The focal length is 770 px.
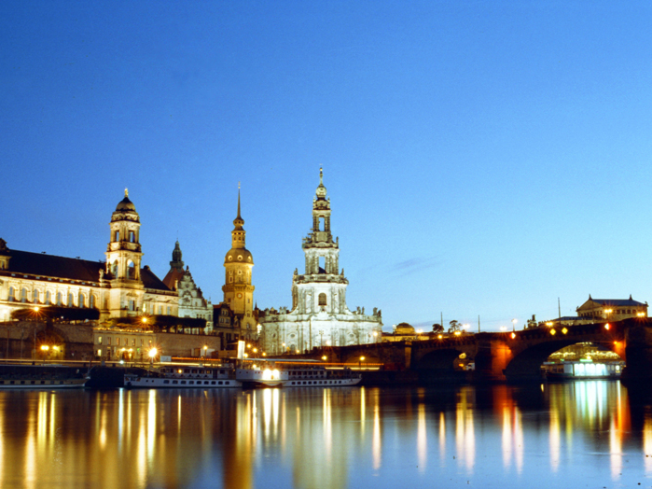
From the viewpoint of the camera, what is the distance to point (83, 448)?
28.5 m

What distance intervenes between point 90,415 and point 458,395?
4082cm

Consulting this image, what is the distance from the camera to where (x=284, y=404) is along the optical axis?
58368 mm

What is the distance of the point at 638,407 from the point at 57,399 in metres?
41.6

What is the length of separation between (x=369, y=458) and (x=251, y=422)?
15.0 meters

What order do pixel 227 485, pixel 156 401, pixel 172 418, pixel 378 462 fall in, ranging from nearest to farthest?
pixel 227 485
pixel 378 462
pixel 172 418
pixel 156 401

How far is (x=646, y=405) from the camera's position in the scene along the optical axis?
53756 mm

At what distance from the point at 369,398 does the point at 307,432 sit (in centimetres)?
3423

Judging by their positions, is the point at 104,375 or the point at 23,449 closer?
the point at 23,449

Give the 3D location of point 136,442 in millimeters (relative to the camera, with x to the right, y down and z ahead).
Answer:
(-7611, 7968, 30728)

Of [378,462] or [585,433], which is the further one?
[585,433]

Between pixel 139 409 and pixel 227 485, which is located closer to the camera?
pixel 227 485

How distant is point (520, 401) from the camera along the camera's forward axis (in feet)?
204

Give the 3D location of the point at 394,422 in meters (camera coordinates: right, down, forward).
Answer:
(3.66, 9.58, 41.67)

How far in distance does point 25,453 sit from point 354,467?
11569 millimetres

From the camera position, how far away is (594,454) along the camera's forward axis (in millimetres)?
28386

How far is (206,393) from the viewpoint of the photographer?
75105mm

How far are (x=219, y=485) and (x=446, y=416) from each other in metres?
25.9

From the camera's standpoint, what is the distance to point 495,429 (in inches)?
1477

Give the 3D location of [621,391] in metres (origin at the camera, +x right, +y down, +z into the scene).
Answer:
(29.80, 14.82, 78.67)

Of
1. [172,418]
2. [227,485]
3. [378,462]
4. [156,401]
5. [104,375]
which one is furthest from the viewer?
[104,375]

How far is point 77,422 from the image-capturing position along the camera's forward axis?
38.8 meters

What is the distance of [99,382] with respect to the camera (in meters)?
78.6
